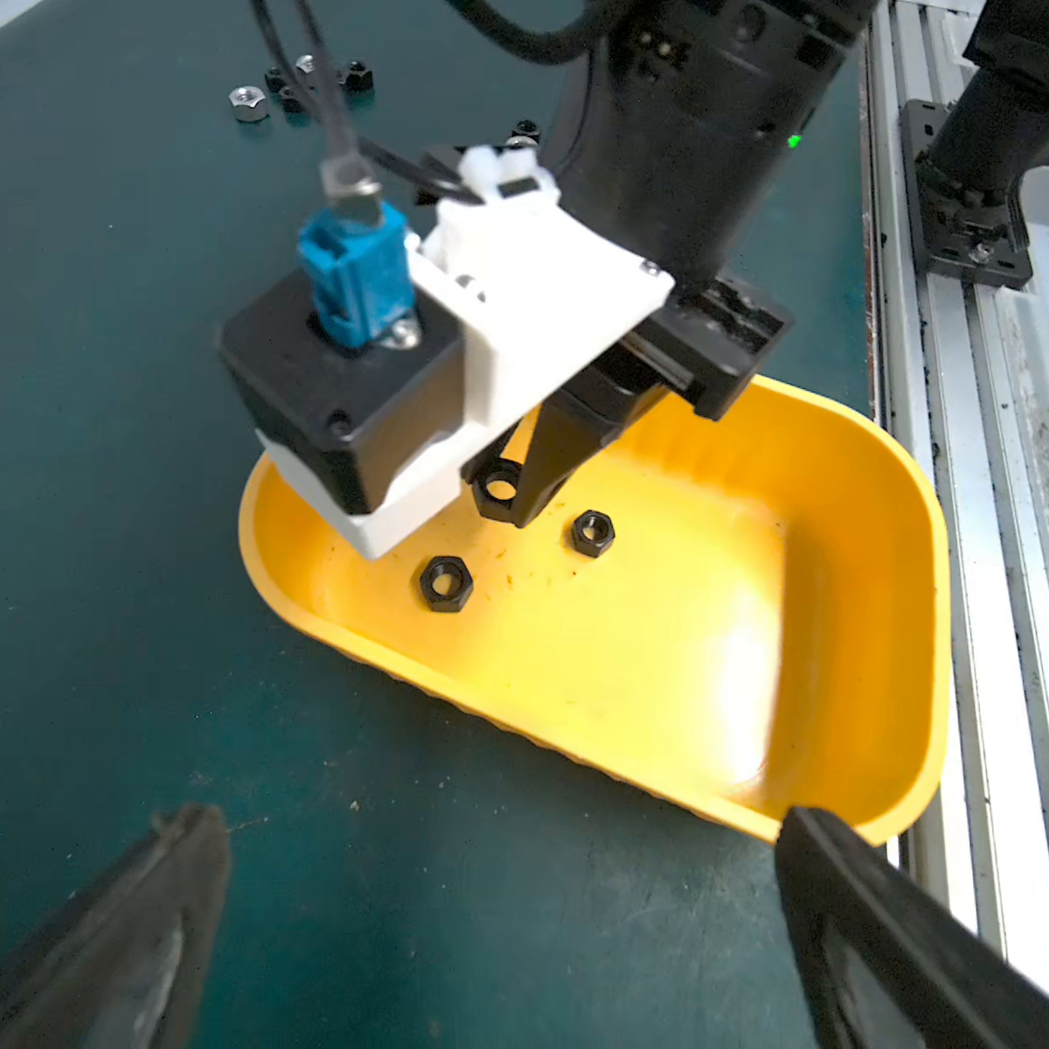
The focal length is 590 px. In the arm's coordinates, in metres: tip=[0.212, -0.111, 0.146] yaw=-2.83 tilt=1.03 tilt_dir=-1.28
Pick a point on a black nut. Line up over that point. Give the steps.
Black nut: at (444, 580)
Going straight down, the gripper lands at: (490, 874)
Offset right in the picture ~ -0.022 m
Offset up in the picture ~ 0.105 m
Picture right, in the arm's axes = (cos(yaw), sin(yaw)) = (cos(-2.83), sin(-2.83)) = (-0.952, -0.307)
Picture up, in the arm's axes = (-sin(yaw), cos(yaw)) = (0.307, -0.952)
Move = offset right * picture right + offset up * picture up = -0.022 * (-0.952, -0.307) + 0.105 * (0.307, -0.952) = (0.053, -0.093) m
New position = tip + move = (0.212, -0.111) + (0.053, -0.093) = (0.265, -0.204) m
Distance to move = sqrt(0.053**2 + (-0.093)**2) = 0.107 m
Already lined up (within 0.02 m)? 0.107 >= 0.02, so no
